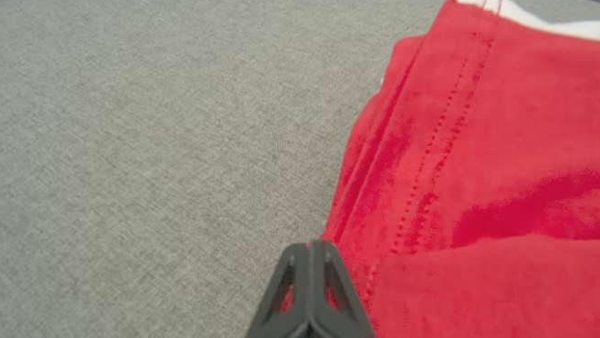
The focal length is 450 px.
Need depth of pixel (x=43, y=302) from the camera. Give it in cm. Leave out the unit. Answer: 13.5
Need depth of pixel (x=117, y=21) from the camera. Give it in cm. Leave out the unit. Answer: 26.9
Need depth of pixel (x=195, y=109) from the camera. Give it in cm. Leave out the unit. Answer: 19.8
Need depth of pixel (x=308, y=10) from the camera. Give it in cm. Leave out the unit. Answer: 26.4
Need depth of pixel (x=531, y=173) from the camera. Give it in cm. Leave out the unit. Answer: 11.3
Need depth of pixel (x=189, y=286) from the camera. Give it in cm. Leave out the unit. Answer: 13.4
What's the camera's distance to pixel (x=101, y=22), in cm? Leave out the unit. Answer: 27.1
